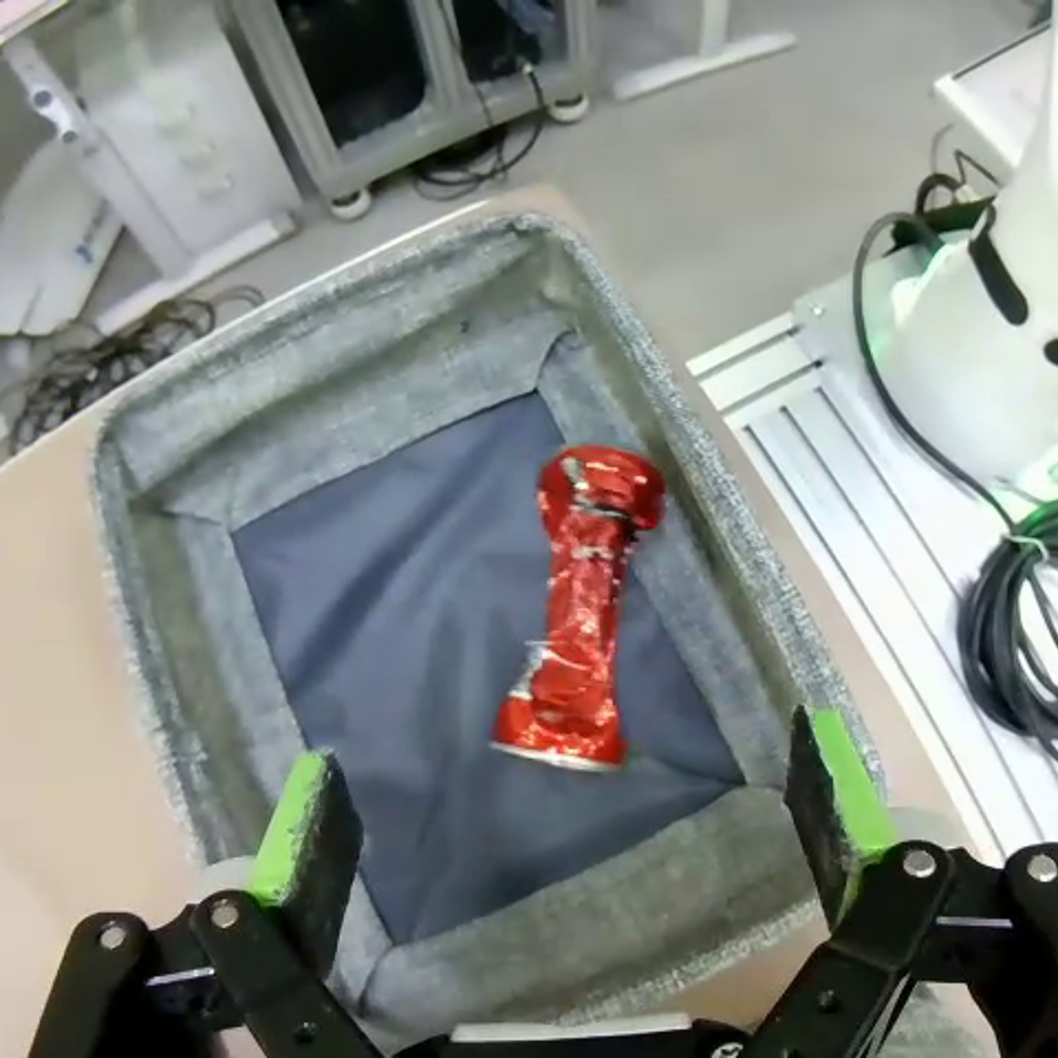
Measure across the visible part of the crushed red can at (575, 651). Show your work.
True size ≈ 12.7 cm
Opposite edges: (556, 762), (612, 448)
Size in the image = √((612 − 556)² + (762 − 448)²) = 319 px
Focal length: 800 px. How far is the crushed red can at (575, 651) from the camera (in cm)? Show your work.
Distance from the camera = focal length × true size ÷ size in the image = 800 × 12.7 ÷ 319 = 31.8 cm
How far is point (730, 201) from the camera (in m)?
1.458
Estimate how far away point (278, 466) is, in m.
0.361
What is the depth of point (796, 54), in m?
1.594
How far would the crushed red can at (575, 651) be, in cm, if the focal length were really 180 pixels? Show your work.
Distance from the camera = focal length × true size ÷ size in the image = 180 × 12.7 ÷ 319 = 7.2 cm
